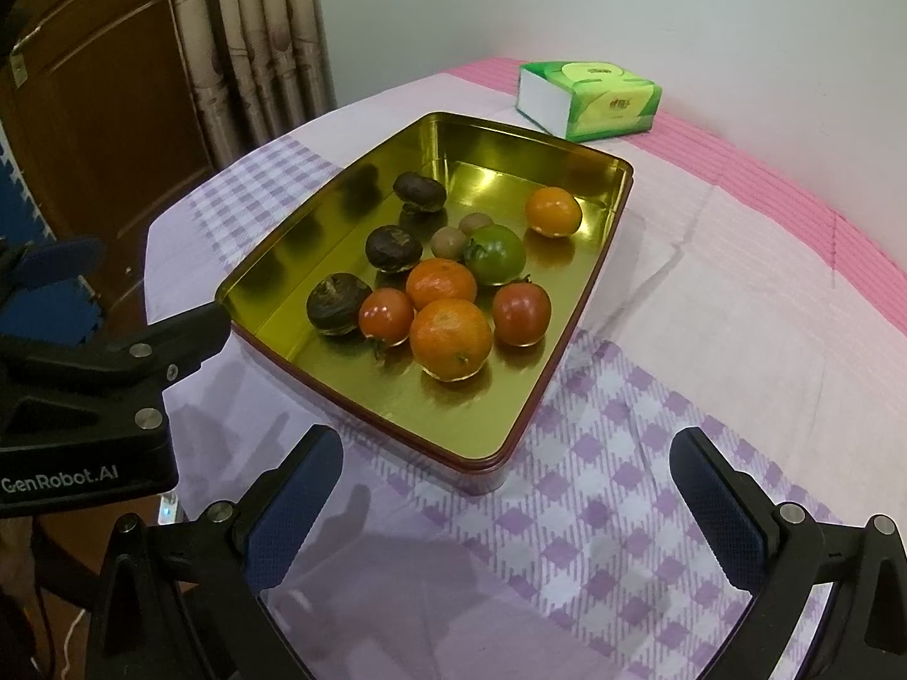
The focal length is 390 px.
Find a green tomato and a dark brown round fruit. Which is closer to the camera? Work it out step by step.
Green tomato: at (494, 256), depth ≈ 22.3 cm
Dark brown round fruit: at (424, 193), depth ≈ 26.0 cm
Comparison: 22.3 < 26.0
Answer: green tomato
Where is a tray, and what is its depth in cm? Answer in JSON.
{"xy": [469, 424], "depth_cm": 19.0}
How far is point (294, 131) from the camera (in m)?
0.38
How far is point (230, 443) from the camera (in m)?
0.17
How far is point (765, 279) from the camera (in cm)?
26.7
